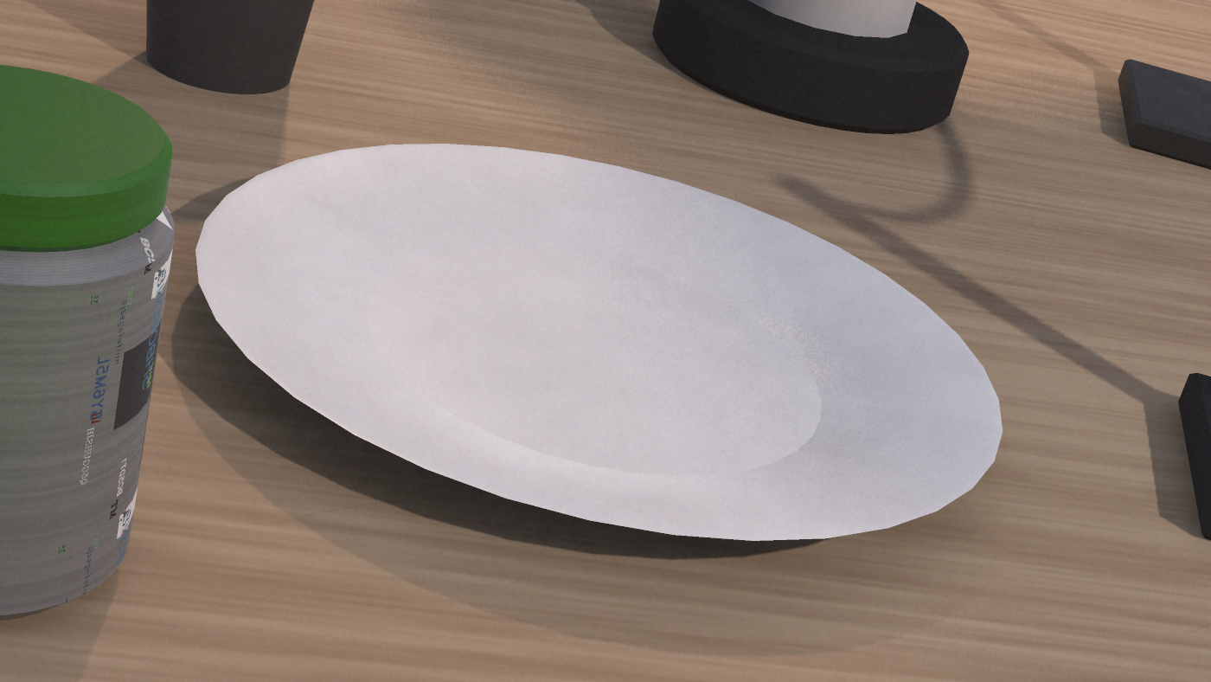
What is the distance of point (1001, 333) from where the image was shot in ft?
2.328

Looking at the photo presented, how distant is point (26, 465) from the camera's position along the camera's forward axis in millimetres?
413

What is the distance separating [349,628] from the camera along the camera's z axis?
464 millimetres

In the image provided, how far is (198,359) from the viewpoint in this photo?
56.0 centimetres

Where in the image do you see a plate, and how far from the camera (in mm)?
(599, 342), 619 mm

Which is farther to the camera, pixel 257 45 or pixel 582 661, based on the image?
pixel 257 45

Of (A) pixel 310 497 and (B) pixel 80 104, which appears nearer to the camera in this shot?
(B) pixel 80 104

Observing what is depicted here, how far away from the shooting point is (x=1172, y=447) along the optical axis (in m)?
0.657

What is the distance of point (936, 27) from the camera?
36.39 inches

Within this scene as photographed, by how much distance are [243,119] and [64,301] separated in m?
0.335

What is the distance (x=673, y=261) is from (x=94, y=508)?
29.0 cm

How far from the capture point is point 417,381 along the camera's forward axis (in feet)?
1.870

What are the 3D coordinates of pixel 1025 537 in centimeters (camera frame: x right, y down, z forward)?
(12.2, 5.7, 57.9)

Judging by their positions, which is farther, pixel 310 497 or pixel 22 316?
pixel 310 497

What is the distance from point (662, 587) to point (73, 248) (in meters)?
0.183

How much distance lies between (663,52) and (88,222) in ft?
1.740

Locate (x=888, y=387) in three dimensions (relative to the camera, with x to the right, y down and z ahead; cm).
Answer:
(8.8, 1.4, 62.3)

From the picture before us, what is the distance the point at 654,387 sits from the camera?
0.601m
